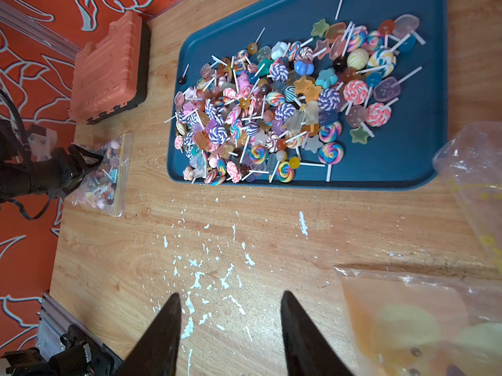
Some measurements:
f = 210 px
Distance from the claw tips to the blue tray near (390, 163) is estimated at 22 cm.
